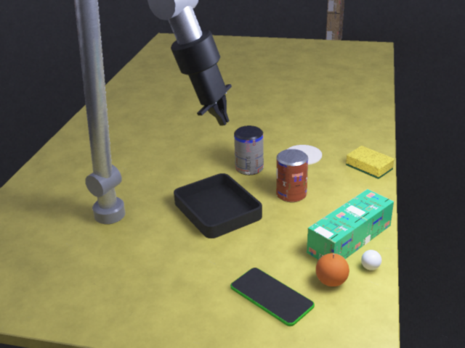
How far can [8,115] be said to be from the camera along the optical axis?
333.5cm

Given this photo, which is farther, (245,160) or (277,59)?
(277,59)

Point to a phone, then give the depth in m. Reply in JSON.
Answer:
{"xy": [272, 296], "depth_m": 1.100}

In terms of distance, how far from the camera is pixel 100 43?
1.111m

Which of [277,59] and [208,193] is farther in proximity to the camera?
[277,59]

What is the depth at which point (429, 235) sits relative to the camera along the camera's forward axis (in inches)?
89.41

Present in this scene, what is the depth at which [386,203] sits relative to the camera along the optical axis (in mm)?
1244

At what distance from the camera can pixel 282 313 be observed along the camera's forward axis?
1.063 m

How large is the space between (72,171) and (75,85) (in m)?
2.281

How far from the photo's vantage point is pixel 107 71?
3.863 m

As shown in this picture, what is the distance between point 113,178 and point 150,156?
30.2 centimetres

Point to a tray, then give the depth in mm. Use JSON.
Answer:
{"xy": [217, 205], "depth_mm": 1372}

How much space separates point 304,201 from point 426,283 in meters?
0.897

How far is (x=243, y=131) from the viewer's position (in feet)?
4.780

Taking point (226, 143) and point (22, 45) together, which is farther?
point (22, 45)

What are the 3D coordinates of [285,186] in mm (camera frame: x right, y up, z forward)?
(125, -30, 1352)

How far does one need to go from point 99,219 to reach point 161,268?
225 mm

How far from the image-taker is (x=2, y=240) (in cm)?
129.2

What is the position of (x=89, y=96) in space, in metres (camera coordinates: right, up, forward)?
(-0.286, 0.156, 1.157)
